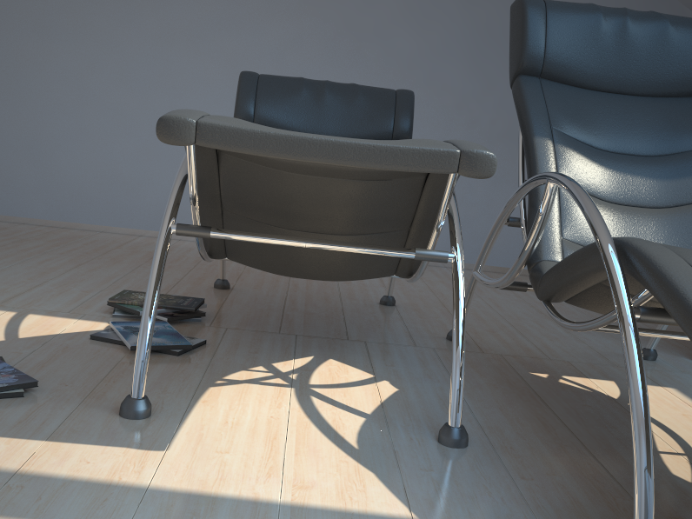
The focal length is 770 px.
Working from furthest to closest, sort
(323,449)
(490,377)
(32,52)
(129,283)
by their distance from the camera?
(32,52) > (129,283) > (490,377) > (323,449)

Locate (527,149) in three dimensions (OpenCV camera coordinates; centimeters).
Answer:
(57, -34, 242)

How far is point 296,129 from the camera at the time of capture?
10.2 feet

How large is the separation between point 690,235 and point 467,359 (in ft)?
2.72

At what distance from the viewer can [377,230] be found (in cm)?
224

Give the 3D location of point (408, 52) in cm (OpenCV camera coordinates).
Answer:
(39, -130, 491)

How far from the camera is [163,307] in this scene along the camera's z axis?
2756mm

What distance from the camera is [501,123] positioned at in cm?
500

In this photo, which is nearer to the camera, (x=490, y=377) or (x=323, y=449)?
(x=323, y=449)

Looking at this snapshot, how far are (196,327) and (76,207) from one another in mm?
2599

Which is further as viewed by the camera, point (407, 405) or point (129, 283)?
point (129, 283)

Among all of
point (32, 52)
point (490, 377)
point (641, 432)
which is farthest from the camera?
point (32, 52)

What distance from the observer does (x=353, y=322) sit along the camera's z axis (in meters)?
3.09

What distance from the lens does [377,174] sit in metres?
1.90

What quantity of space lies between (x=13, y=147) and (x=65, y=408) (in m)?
3.57

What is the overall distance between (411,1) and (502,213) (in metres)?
2.86

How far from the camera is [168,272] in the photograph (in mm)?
3764

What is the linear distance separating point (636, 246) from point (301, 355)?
4.10ft

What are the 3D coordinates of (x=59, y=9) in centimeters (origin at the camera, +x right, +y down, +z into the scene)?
(-176, -153, 479)

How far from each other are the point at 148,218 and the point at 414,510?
12.7ft

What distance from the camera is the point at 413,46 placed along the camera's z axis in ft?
16.1

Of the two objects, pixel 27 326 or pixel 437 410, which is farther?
pixel 27 326

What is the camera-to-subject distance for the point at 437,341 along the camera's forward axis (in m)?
2.92
